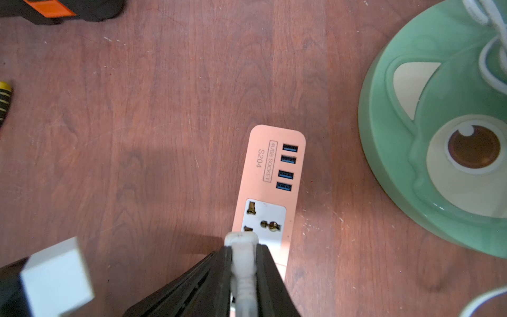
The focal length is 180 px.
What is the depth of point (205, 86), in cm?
21.1
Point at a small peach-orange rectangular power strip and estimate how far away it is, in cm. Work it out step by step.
Position in the image: (264, 215)
Endpoints: (238, 196), (295, 205)
Size in the image = √((295 − 238)² + (205 − 196)²) = 58 px
Real size ≈ 5.9 cm
Depth = focal length × real size / size in the image = 180 × 5.9 / 58 = 18.3 cm
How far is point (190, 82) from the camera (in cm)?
21.4
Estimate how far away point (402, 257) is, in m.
0.163
